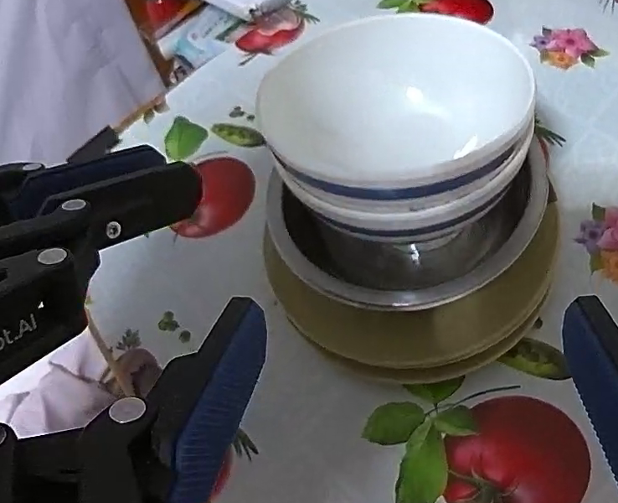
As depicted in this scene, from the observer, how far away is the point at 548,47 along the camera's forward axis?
1.095ft

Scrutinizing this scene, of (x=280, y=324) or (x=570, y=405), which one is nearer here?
(x=570, y=405)

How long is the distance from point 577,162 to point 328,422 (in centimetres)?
20.6

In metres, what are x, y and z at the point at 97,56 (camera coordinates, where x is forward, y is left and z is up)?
(1.068, 0.510, 0.423)

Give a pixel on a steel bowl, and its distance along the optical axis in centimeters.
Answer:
(413,261), 21.1 centimeters

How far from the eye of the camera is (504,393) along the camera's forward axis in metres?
0.221

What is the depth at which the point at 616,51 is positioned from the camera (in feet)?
1.032

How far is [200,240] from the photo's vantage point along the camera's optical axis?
0.319 meters

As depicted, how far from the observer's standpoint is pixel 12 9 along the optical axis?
34.45 inches

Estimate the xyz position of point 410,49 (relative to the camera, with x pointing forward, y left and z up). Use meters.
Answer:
(0.216, -0.044, 0.091)

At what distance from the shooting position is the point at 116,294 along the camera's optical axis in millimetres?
313

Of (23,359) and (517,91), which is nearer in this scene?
(23,359)

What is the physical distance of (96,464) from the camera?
0.251 ft

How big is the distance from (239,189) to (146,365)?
12.7 centimetres

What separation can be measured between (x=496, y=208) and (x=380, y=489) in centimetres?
13.6

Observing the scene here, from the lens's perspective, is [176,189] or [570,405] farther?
[570,405]

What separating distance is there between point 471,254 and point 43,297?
6.28 inches

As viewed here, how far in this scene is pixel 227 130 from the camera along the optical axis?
37.1 cm
